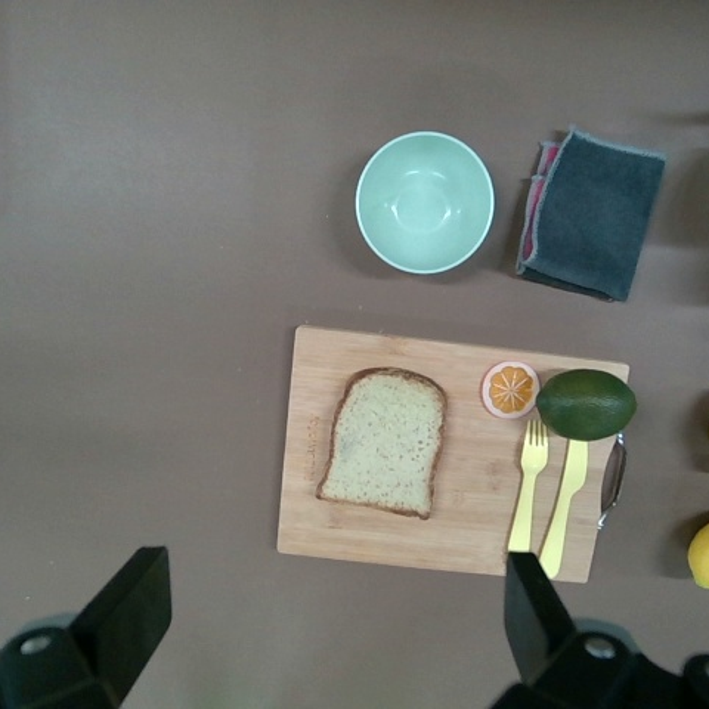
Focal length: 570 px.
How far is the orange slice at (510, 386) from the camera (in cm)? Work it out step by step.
True size ~ 5.6 cm
Edges: (510, 362), (510, 418)
Size in the image = 418 - 362 = 56 px
Depth = focal length * true size / size in the image = 570 * 5.6 / 56 = 57.0 cm
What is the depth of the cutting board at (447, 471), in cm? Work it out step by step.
True size ~ 23.8 cm
Edges: (436, 569), (462, 344)
Size in the image = sqrt((462 - 436)**2 + (569 - 344)**2) = 226 px
Depth = focal length * true size / size in the image = 570 * 23.8 / 226 = 60.0 cm
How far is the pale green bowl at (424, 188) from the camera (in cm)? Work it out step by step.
True size ~ 12.1 cm
Edges: (425, 132), (425, 273)
Size in the image = 273 - 132 = 141 px
Depth = focal length * true size / size in the image = 570 * 12.1 / 141 = 48.9 cm
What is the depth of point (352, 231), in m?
0.549
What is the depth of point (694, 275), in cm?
55.7
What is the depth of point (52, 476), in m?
0.591
